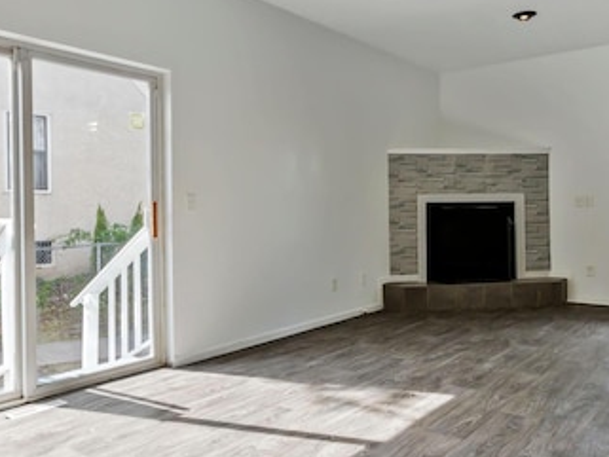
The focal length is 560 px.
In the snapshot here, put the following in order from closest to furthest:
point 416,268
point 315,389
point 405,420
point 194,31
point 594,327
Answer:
point 405,420 < point 315,389 < point 194,31 < point 594,327 < point 416,268

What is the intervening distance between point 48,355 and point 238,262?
4.70ft

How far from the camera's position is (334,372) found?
3594 mm

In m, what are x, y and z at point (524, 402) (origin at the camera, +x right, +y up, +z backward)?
(1.17, -0.92, -2.94)

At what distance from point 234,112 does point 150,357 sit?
72.9 inches

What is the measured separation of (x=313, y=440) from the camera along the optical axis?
8.37ft

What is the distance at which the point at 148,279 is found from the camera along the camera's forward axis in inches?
149

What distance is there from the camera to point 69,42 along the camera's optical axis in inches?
126

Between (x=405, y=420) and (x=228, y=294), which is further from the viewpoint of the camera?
(x=228, y=294)

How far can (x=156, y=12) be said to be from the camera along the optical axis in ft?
12.0

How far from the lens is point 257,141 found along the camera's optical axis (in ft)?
14.4

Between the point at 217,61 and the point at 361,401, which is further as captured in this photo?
the point at 217,61

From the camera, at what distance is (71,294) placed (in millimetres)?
3424

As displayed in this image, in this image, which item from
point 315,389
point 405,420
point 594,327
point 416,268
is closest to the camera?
point 405,420

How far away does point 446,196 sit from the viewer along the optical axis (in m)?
5.94

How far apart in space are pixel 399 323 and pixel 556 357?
5.07 ft

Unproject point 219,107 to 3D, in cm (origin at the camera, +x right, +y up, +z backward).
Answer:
(-62, 90, -409)

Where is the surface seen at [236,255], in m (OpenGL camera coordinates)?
(-0.51, -0.20, -4.23)

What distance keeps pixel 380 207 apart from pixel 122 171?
2937mm

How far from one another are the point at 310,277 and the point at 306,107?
59.2 inches

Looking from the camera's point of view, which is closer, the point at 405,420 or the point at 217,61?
the point at 405,420

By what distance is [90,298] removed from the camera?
354 cm

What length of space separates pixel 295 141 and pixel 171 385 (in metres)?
2.29
